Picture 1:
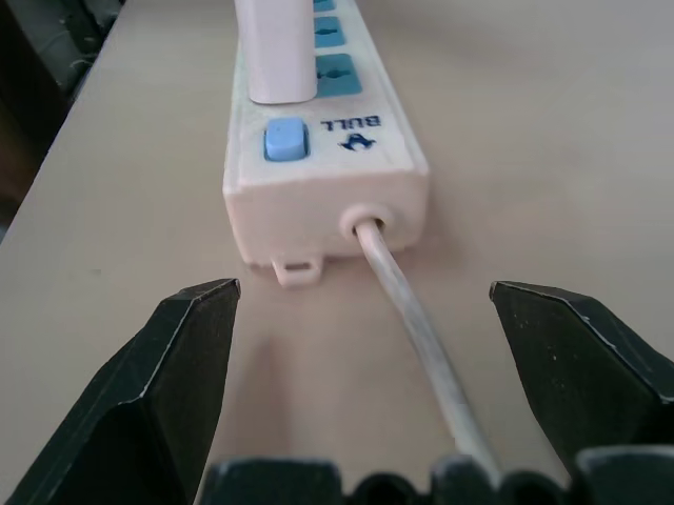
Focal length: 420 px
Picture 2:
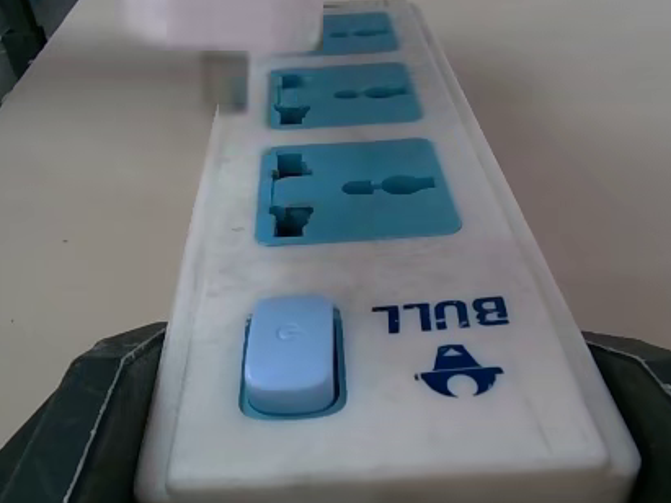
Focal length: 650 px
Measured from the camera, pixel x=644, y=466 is 70 mm away.
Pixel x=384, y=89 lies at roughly 144 mm from the camera.
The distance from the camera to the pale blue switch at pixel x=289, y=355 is 74 mm.
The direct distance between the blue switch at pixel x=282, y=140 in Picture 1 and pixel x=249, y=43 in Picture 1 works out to 35 mm.
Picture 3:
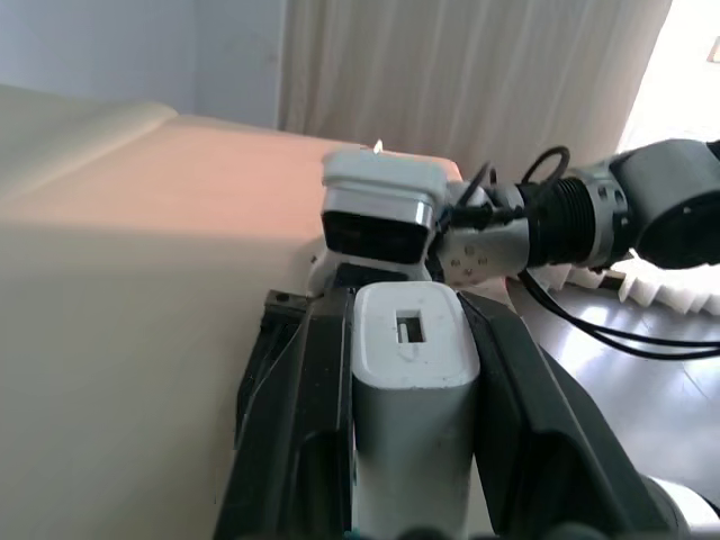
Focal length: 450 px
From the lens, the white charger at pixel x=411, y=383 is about 69 mm away.
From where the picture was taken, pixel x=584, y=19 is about 1271 mm away.
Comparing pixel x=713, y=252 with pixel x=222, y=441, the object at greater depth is pixel x=713, y=252.
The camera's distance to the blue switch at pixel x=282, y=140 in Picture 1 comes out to 117 mm.
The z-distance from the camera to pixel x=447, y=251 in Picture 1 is 134 mm.
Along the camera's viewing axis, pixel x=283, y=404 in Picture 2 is 71 mm out.
